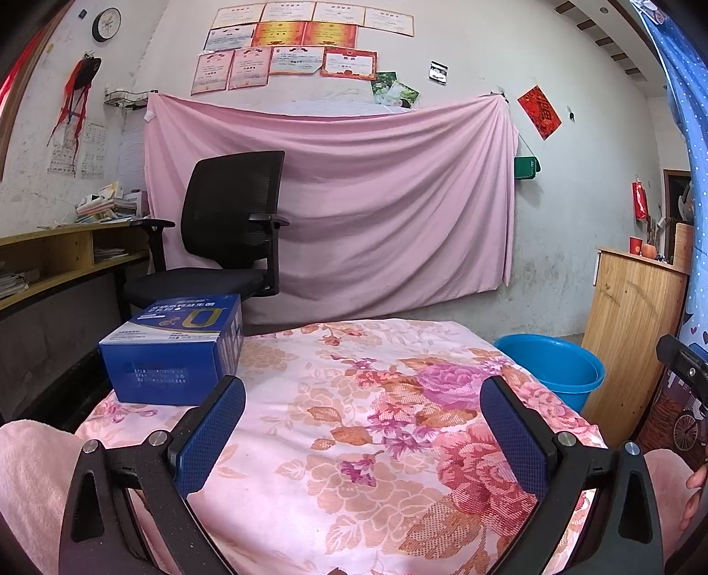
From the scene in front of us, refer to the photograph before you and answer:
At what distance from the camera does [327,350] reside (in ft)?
1.309

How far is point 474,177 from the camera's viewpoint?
1.240 meters

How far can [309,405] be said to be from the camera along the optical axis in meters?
0.262

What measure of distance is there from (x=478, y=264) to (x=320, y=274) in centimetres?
80.7

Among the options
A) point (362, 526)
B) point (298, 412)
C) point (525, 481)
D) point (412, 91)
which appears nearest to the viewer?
point (525, 481)

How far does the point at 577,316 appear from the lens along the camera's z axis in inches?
66.55

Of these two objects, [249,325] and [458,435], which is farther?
[249,325]

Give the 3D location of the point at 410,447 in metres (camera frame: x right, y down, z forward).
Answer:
(0.046, 0.129, 0.197)

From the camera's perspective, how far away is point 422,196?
4.099 ft

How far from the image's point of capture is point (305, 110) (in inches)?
43.30

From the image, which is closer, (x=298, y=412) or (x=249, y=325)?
(x=298, y=412)

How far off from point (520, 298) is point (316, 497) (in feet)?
5.747

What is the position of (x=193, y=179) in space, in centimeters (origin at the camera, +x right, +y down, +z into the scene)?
(-69.4, -47.0, 100.4)

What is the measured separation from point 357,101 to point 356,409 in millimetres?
1339

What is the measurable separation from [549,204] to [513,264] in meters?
0.509

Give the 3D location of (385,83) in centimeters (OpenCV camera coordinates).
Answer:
(14.9, -102.5, 112.4)

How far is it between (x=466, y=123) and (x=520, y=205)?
1.881 ft

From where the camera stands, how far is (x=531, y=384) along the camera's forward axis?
0.940 feet

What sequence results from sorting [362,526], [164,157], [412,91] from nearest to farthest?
1. [362,526]
2. [164,157]
3. [412,91]

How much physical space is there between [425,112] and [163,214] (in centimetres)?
129.8

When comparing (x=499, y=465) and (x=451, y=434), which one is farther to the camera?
(x=451, y=434)

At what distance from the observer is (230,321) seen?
12.43 inches

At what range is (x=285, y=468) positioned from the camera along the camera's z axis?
6.71 inches
